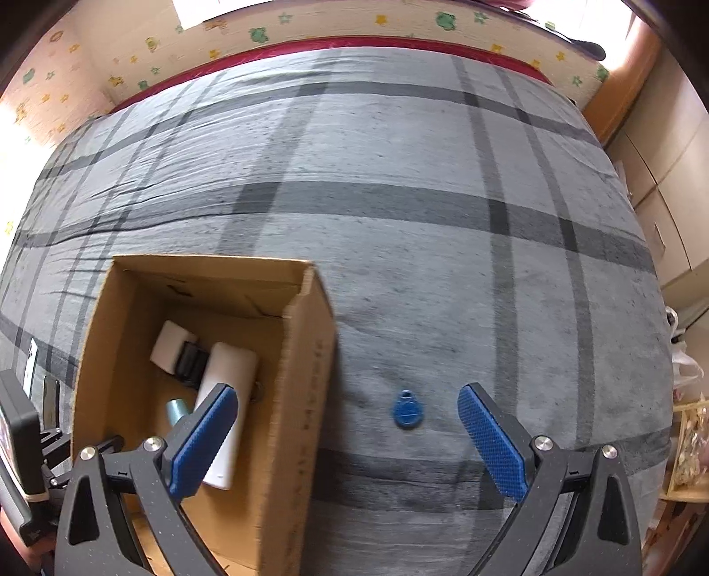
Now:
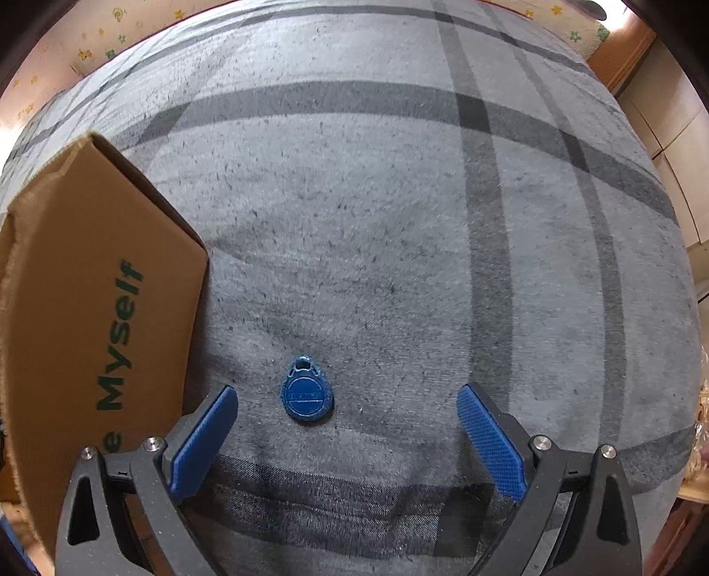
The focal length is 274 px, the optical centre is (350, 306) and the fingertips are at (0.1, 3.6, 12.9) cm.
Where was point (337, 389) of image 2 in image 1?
[425, 407]
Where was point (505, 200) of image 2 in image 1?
[516, 288]
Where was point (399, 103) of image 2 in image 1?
[451, 213]
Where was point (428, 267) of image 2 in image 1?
[472, 336]
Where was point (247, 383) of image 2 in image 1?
[371, 407]
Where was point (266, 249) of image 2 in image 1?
[378, 325]
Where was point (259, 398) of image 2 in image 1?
[380, 416]
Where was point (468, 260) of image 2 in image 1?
[493, 331]
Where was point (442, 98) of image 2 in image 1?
[478, 206]
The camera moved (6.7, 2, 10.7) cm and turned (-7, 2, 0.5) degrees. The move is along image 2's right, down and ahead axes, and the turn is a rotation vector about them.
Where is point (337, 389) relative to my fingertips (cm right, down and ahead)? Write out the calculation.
Match in image 1: (425, 407)
Lens distortion: too large to triangulate
Depth by eye ≈ 13.5 cm
Right of the camera = (x - centre x) * depth / focal length = (337 - 350) * 13.5 / 274 = -0.6 cm
Down from the camera = (y - centre y) * depth / focal length = (389 - 306) * 13.5 / 274 = 4.1 cm
From the fingertips = (right, down, depth) - fingertips = (-0.6, 4.1, 13.5) - (0.1, 3.6, 12.9) = (-0.7, 0.5, 0.6) cm
Between the fingers? yes
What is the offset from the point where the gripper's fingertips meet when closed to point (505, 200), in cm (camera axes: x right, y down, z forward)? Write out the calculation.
Match in image 1: (516, 288)
Lens distortion: too large to triangulate
Depth by eye ≈ 15.3 cm
Right of the camera ≈ 10.5 cm
Down from the camera ≈ -7.2 cm
From the fingertips = (right, down, depth) - fingertips = (10.5, -7.2, 15.3) - (0.1, 3.6, 12.9) = (10.4, -10.8, 2.4) cm
Between the fingers? no
